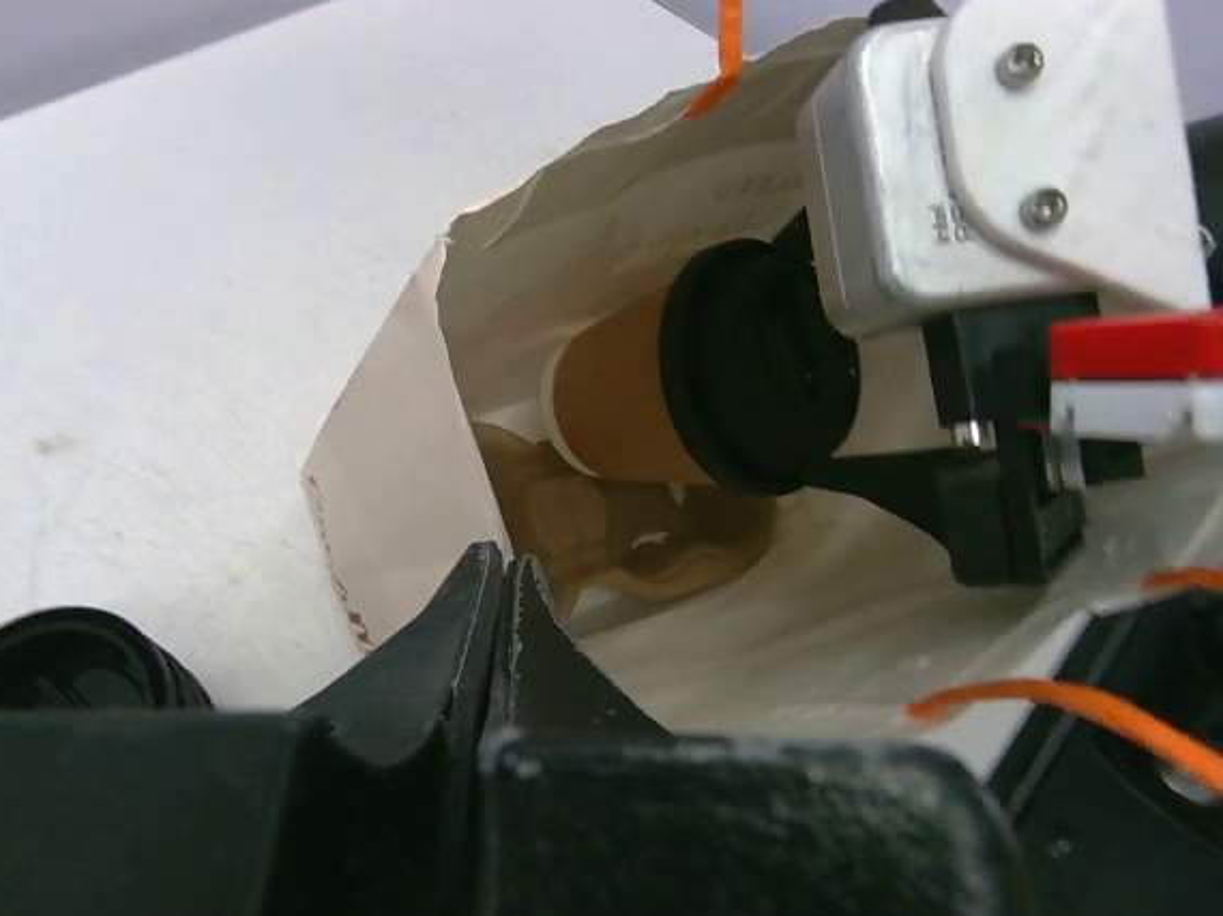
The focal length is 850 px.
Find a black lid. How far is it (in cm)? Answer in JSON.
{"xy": [758, 367], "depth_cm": 28.0}
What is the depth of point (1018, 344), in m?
0.119
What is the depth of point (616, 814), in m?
0.031
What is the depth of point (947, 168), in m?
0.114
